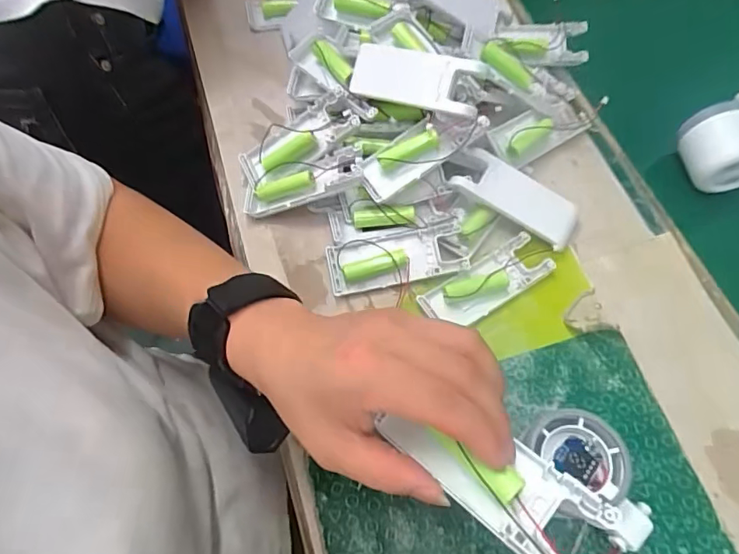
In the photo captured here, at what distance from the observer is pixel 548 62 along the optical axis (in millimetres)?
489

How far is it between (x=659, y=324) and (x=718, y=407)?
0.215ft

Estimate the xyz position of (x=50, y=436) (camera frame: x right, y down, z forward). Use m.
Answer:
(-0.124, 0.062, 0.196)

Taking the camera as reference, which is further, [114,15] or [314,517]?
[114,15]

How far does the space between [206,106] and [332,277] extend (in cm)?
23.3

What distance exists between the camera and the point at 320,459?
0.225 metres

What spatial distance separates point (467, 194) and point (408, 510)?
237 millimetres

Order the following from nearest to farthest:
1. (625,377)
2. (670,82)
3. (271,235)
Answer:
1. (625,377)
2. (271,235)
3. (670,82)

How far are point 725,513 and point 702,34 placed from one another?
0.591m

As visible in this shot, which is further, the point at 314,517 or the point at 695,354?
the point at 695,354

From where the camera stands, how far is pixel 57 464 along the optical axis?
0.196 metres

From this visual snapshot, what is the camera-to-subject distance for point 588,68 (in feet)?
2.362

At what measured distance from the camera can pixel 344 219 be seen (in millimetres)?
413

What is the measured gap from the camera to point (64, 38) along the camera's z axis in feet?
1.360

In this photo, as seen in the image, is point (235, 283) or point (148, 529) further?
point (235, 283)

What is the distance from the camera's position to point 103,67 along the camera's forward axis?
17.22 inches

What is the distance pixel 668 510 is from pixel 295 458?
24.1 cm

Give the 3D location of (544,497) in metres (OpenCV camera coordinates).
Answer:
(0.075, 0.095, 0.217)

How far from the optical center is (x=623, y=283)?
388 millimetres

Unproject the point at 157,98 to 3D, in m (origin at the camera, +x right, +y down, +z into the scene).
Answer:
(-0.209, -0.176, 0.498)

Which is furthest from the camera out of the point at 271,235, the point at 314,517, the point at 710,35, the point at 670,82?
the point at 670,82

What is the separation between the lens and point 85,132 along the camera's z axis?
44.6 cm

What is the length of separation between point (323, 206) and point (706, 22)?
0.560 metres
